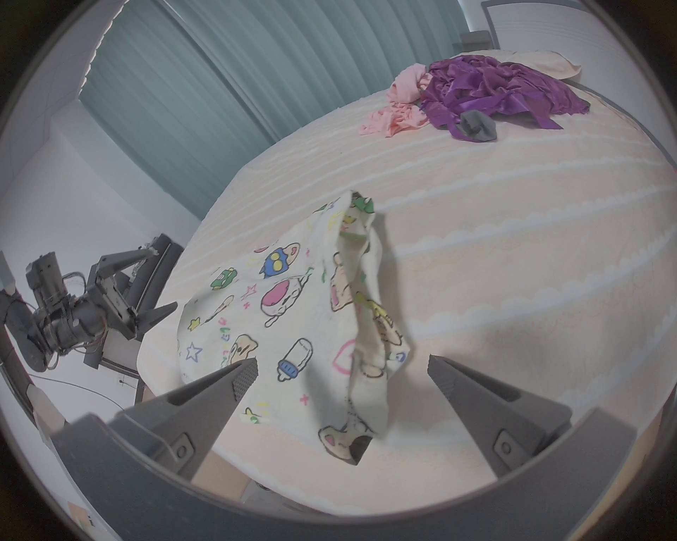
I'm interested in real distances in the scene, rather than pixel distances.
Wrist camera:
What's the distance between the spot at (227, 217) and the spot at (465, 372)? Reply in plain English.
Somewhere around 27.9 inches.

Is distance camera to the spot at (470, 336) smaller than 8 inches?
yes

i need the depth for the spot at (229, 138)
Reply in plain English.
Its depth is about 50.4 inches.

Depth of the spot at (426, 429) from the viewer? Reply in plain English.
Its depth is about 3.5 inches.

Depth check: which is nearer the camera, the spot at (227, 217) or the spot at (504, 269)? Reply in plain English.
Looks like the spot at (504, 269).

